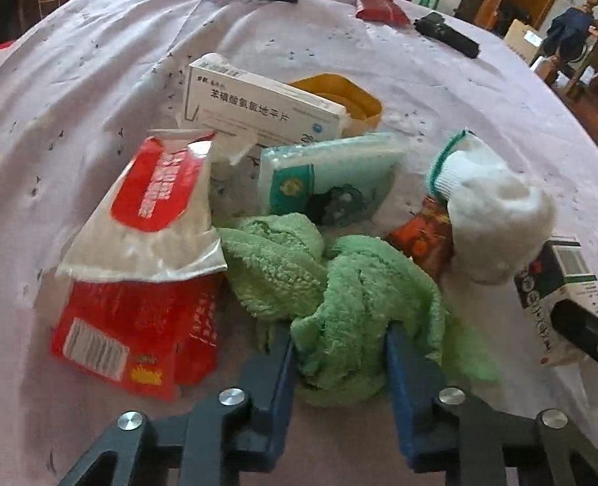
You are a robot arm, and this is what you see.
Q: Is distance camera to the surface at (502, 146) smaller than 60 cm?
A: yes
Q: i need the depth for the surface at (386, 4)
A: 46.8 cm
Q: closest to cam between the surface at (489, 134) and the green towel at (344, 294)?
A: the green towel at (344, 294)
